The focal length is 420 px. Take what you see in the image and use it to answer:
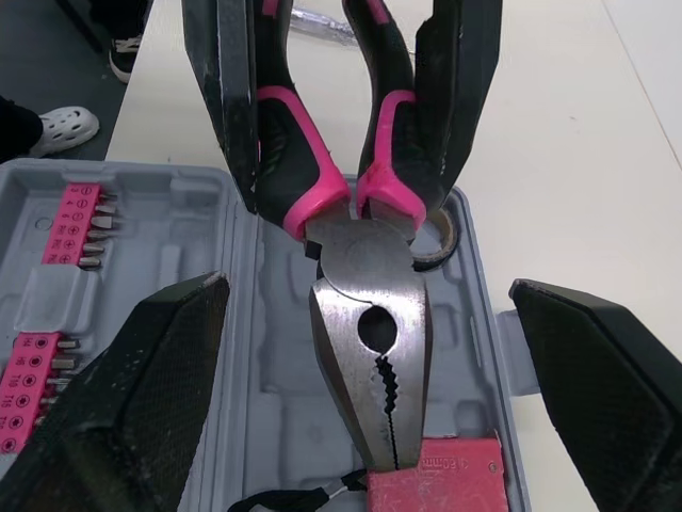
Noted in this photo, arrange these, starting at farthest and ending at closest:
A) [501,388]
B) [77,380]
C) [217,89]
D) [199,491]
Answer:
[501,388] → [199,491] → [217,89] → [77,380]

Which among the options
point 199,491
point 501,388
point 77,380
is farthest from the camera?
point 501,388

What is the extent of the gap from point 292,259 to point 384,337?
0.13 meters

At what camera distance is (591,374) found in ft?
0.23

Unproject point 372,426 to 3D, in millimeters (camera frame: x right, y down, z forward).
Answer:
(6, 31, 76)

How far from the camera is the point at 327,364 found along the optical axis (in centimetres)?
8.1

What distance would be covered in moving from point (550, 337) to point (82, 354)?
18.4cm

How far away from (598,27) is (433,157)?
378 millimetres

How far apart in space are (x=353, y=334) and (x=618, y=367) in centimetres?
4.5

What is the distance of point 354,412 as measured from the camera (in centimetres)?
7.7

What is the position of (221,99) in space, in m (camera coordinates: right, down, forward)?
(-0.025, -0.033, 0.085)

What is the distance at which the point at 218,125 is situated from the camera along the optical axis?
0.291ft

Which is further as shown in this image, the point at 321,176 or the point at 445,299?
the point at 445,299

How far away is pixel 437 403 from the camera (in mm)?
187

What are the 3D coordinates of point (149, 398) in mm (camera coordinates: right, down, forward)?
(-28, 20, 60)

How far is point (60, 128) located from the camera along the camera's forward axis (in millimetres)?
1015

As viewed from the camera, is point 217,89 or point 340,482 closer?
point 217,89

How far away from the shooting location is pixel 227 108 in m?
0.09

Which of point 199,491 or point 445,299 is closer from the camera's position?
point 199,491

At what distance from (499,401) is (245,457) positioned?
0.369 ft

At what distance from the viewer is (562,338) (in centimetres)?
8.1

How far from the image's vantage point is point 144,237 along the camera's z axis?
21.1 cm

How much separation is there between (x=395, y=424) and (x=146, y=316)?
0.158 ft
